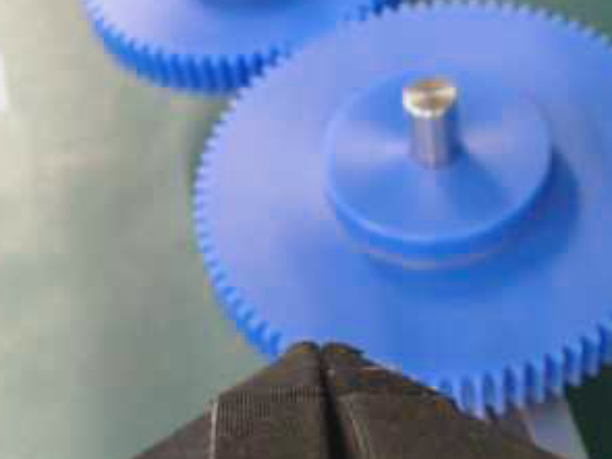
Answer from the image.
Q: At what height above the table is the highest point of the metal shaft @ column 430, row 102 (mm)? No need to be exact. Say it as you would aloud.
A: seventy-nine millimetres
